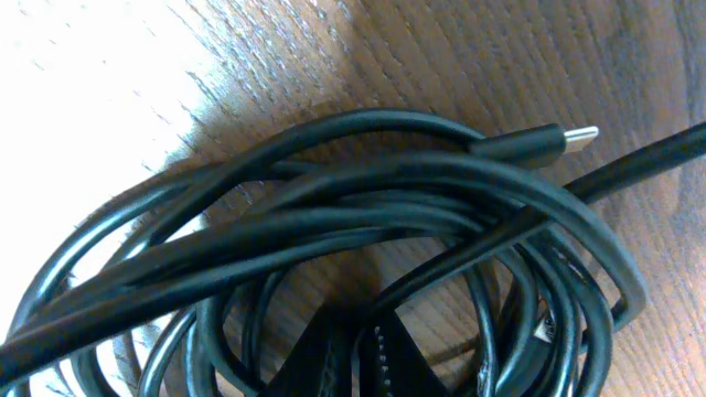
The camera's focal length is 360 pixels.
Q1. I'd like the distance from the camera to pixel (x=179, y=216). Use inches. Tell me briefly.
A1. Pixel (x=179, y=216) lies at roughly 2.5 in from the camera.

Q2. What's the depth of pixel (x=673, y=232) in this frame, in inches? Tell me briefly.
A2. Looking through the camera, pixel (x=673, y=232) is about 4.2 in away.

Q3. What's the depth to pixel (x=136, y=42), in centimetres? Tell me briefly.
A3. In this image, the depth of pixel (x=136, y=42) is roughly 6.2 cm.

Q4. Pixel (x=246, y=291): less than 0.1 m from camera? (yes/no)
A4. Yes.

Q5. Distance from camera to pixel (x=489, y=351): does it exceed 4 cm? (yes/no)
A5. Yes.

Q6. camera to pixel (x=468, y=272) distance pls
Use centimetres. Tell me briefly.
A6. The depth of pixel (x=468, y=272) is 8.6 cm.

